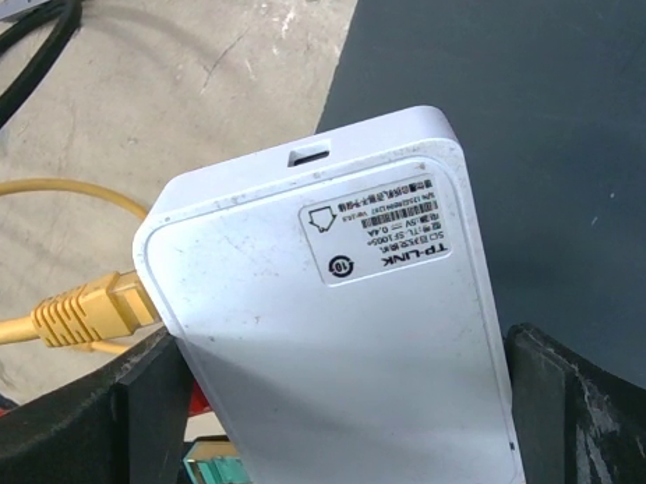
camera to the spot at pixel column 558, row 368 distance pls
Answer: It's roughly 0.105 m from the lens.
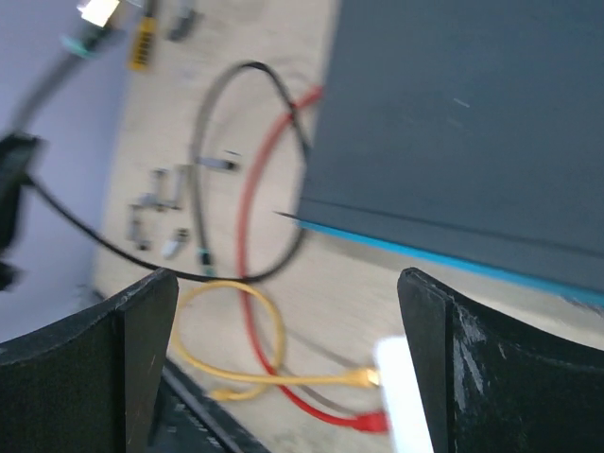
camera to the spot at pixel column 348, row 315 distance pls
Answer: It's roughly 0.314 m from the lens.
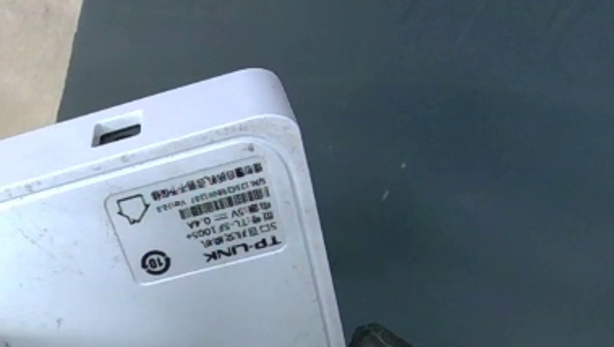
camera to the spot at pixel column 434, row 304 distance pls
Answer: It's roughly 0.230 m from the lens.
